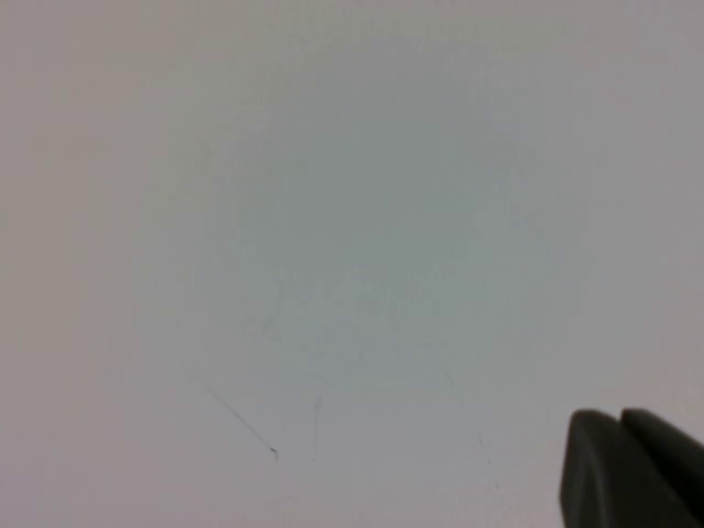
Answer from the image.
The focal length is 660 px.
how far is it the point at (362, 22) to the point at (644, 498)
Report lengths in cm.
37.0
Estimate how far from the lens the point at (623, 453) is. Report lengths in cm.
9.4
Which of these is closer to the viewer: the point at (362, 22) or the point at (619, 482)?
point at (619, 482)
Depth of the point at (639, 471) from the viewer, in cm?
9.0
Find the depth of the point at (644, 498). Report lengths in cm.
8.3
